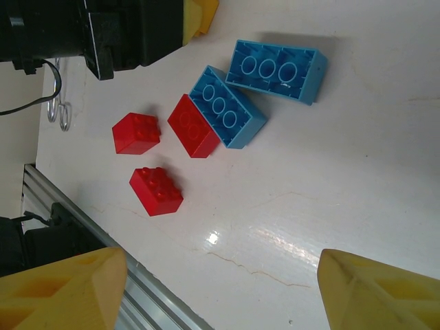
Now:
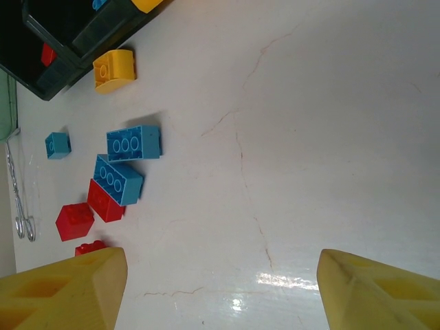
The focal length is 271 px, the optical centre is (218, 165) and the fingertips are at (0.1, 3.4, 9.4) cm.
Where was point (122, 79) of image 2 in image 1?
out of view
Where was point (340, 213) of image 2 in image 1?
out of view
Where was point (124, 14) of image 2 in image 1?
out of view
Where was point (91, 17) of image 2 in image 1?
out of view
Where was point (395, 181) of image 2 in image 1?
out of view
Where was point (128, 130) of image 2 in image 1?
[281, 50]
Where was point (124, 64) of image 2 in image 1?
out of view
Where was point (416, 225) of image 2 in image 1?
out of view
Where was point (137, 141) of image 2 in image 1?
[295, 72]
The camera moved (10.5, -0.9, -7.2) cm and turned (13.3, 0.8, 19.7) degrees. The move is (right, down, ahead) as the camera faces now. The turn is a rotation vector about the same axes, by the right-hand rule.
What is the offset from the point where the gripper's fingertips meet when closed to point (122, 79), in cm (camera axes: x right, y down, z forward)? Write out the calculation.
Same point in image 1: out of view, so can't triangulate
Depth by eye ~ 27.7 cm
Right of the camera = (x - centre x) * depth / focal length = (122 - 218) * 27.7 / 271 = -9.8 cm
Down from the camera = (y - centre y) * depth / focal length = (79 - 165) * 27.7 / 271 = -8.8 cm
Offset = (right, down, depth) - fingertips = (-9.8, -8.8, 27.7) - (0.1, 3.4, 9.4) = (-9.9, -12.2, 18.3) cm
Between the fingers? no
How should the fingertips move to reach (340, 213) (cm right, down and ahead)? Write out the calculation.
Same point in image 1: out of view, so can't triangulate
Depth by eye ~ 16.0 cm
Right of the camera = (x - centre x) * depth / focal length = (340 - 218) * 16.0 / 271 = 7.2 cm
Down from the camera = (y - centre y) * depth / focal length = (213 - 165) * 16.0 / 271 = 2.8 cm
Offset = (right, down, depth) - fingertips = (7.2, 2.8, 16.0) - (0.1, 3.4, 9.4) = (7.1, -0.6, 6.6) cm
Between the fingers? no
